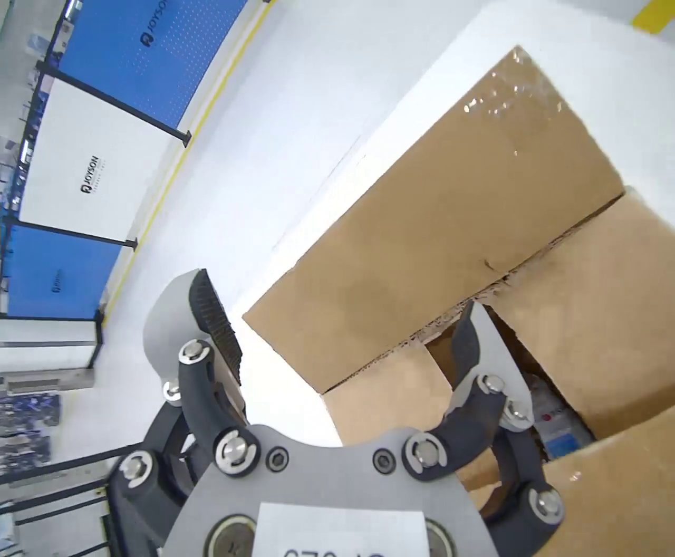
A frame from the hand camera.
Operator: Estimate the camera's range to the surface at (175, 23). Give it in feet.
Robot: Somewhere near 5.7 ft.
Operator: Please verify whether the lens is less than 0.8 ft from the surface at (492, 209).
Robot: yes
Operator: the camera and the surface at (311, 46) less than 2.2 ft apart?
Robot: no
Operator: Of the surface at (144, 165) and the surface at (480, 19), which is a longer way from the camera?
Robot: The surface at (144, 165) is deeper.
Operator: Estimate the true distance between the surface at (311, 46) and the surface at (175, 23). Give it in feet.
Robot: Around 3.9 ft, point to point.
